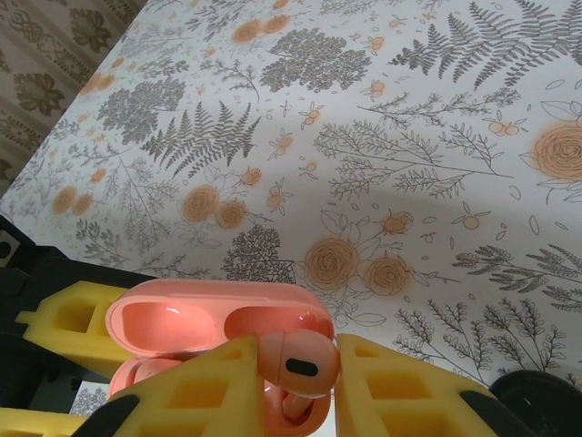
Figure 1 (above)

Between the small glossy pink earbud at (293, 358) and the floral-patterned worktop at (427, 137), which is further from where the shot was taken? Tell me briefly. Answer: The floral-patterned worktop.
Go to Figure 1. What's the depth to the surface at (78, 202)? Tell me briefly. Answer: About 16.5 inches from the camera.
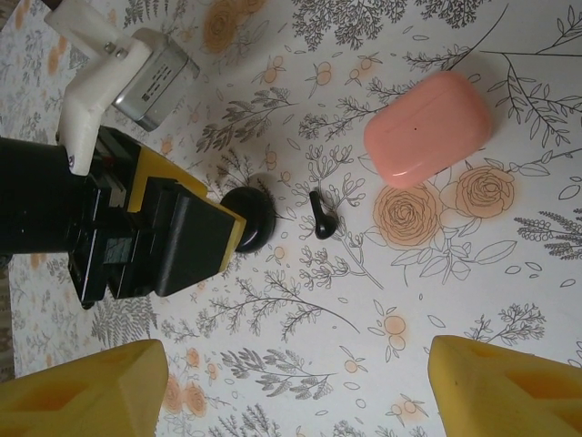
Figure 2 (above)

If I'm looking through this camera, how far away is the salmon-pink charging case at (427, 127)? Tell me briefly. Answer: The depth is 6.8 inches.
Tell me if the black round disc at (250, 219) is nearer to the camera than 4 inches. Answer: Nope.
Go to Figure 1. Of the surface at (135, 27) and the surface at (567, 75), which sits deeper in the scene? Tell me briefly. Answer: That's the surface at (135, 27).
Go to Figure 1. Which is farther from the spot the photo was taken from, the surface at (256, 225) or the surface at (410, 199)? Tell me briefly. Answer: The surface at (256, 225), I'd say.
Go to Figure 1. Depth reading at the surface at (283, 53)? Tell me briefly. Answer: 15.3 inches, roughly.
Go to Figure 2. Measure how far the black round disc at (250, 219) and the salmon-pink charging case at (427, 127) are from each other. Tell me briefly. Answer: Around 5.1 inches.
